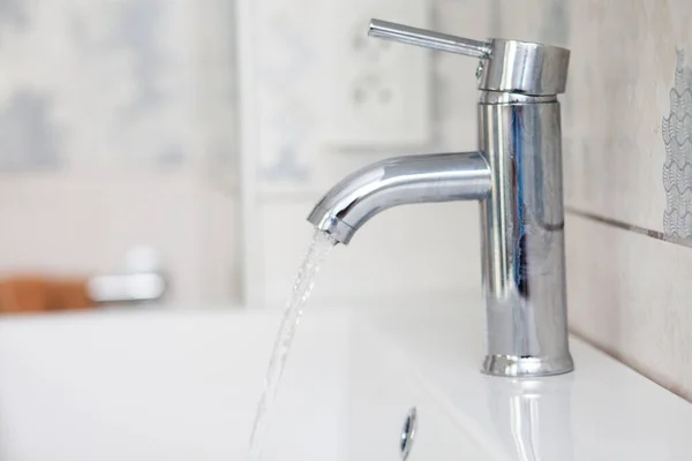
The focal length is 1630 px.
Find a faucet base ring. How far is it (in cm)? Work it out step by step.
Position in the image: (526, 365)
Edge pixels: (483, 365), (573, 365)
Apparent span = 573 - 483 = 90 px
Physical span ≈ 5.0 cm
Distance from the camera = focal length × physical span / apparent span = 1630 × 5.0 / 90 = 90.6 cm
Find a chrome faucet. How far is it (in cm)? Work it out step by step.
Position in the image: (498, 193)
Edge pixels: (457, 37), (526, 372)
Apparent span = √((526 - 457)² + (372 - 37)²) = 342 px
Physical span ≈ 19.0 cm
Distance from the camera = focal length × physical span / apparent span = 1630 × 19.0 / 342 = 90.6 cm
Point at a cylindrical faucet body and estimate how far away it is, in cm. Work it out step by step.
Position in the image: (523, 236)
Edge pixels: (518, 96), (527, 372)
Apparent span = √((527 - 518)² + (372 - 96)²) = 276 px
Physical span ≈ 15.4 cm
Distance from the camera = focal length × physical span / apparent span = 1630 × 15.4 / 276 = 90.9 cm
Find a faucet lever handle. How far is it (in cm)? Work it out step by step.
Position in the image: (429, 39)
Edge pixels: (369, 27), (491, 51)
Apparent span = √((491 - 369)² + (51 - 27)²) = 124 px
Physical span ≈ 6.8 cm
Distance from the camera = focal length × physical span / apparent span = 1630 × 6.8 / 124 = 89.4 cm
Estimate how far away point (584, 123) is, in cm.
99.5
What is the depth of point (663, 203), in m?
0.881
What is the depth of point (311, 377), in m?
1.113
